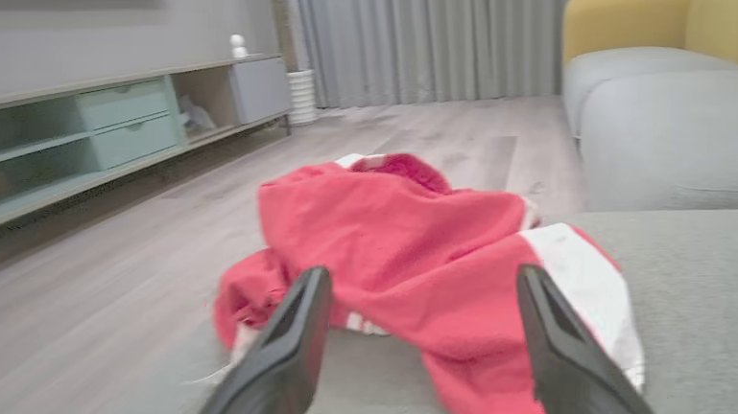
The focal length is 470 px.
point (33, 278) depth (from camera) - 4.9 feet
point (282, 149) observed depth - 9.0 feet
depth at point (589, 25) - 8.5 feet
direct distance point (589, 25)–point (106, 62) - 8.1 feet
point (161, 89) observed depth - 7.1 feet
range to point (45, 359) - 3.4 feet
